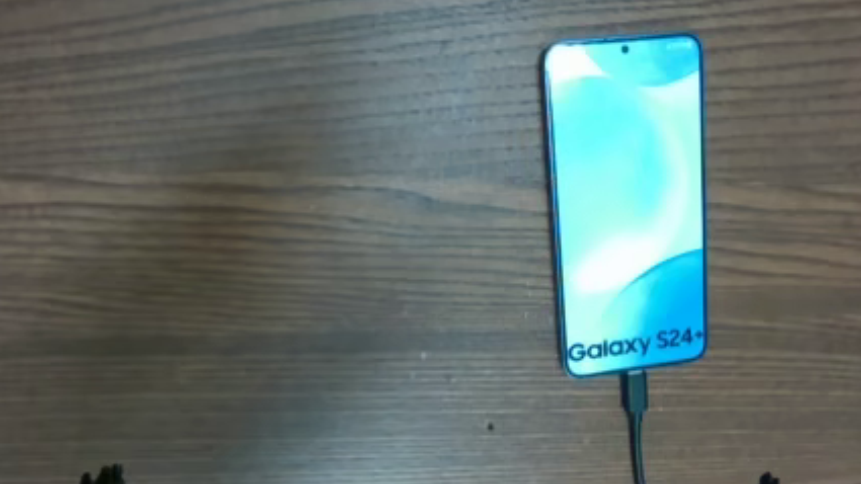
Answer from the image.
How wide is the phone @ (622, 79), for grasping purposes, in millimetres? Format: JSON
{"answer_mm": 74}
